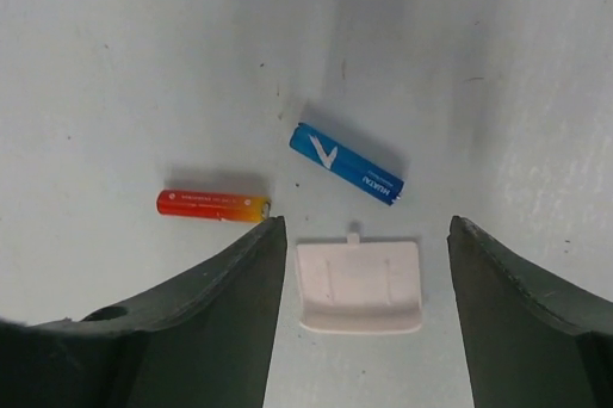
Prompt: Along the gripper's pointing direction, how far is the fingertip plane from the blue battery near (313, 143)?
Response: 3.1cm.

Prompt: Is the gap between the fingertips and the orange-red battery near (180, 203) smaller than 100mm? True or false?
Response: True.

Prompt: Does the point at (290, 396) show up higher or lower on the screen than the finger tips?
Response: Lower.

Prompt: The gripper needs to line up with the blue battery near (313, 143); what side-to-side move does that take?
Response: Left: 1.9cm.

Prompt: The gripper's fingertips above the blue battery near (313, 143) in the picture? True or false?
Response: False.

